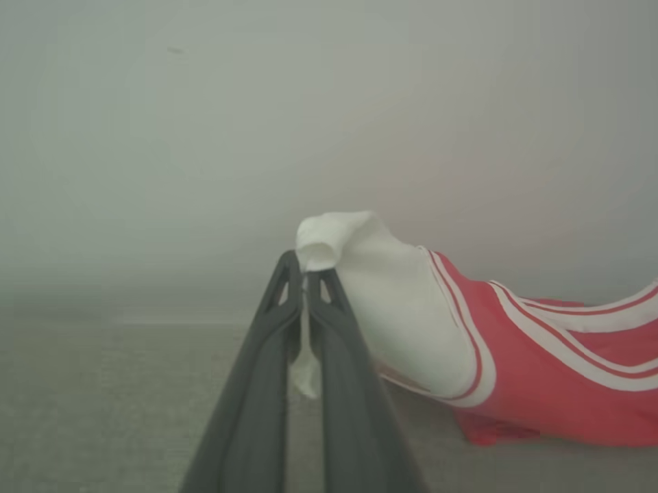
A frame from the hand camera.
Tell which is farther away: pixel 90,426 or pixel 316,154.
Pixel 316,154
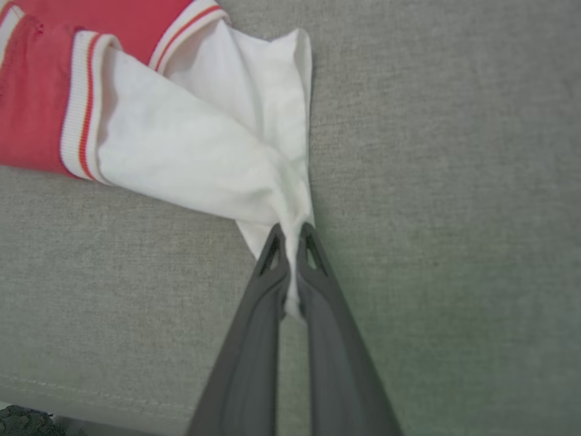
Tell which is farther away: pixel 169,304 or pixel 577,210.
Pixel 169,304
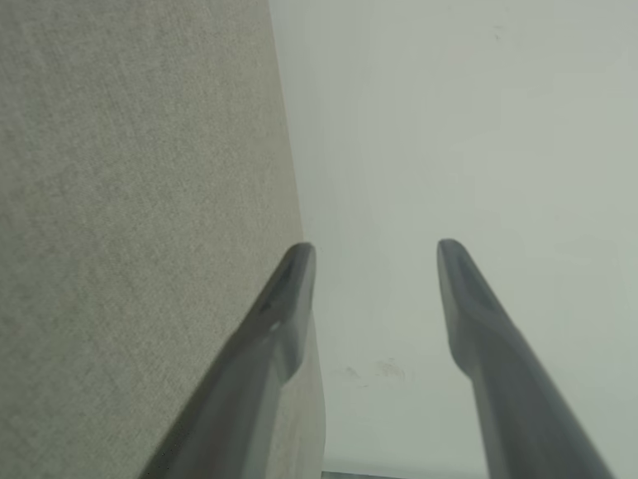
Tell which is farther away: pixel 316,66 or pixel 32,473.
Pixel 316,66
